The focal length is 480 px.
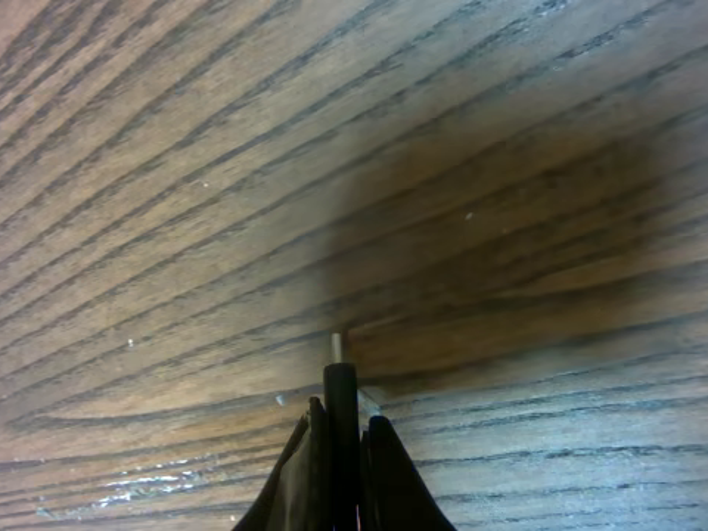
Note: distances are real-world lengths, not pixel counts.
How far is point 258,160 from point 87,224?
5.3 centimetres

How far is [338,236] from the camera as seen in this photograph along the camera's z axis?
10.3 cm

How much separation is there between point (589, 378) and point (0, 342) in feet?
0.54

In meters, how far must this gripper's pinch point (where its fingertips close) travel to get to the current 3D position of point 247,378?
0.04

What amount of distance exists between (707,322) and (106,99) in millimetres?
134

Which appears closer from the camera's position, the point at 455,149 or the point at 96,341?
the point at 455,149

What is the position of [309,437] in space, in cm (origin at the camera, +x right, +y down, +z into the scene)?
(-0.7, 2.9, 8.0)

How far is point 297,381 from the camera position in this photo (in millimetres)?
117

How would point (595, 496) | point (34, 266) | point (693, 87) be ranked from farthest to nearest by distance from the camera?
point (34, 266)
point (595, 496)
point (693, 87)

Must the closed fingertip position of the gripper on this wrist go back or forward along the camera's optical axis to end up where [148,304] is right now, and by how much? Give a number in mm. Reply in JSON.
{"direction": "forward", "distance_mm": 29}

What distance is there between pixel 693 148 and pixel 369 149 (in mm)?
57

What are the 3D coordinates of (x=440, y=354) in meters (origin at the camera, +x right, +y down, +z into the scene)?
(0.019, 0.019, 0.103)

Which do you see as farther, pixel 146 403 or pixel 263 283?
pixel 146 403

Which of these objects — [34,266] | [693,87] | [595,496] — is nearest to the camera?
[693,87]

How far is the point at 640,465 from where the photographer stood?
0.10 meters

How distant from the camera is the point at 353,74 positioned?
9.3 cm

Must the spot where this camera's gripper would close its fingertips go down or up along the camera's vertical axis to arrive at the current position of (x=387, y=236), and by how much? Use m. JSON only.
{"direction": "up", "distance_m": 0.040}

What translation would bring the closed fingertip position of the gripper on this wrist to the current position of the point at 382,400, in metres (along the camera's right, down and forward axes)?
(0.006, -0.003, 0.016)

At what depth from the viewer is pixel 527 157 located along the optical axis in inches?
3.43

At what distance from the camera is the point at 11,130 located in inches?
4.84

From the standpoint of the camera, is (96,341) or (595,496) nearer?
(595,496)

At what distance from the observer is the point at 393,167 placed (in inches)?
3.74

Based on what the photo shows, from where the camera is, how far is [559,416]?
0.10 metres

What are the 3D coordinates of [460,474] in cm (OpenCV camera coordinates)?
(2.5, 4.8, 11.0)

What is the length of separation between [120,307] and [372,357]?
70 millimetres

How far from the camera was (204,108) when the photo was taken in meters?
0.10

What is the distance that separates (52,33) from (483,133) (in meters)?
0.10
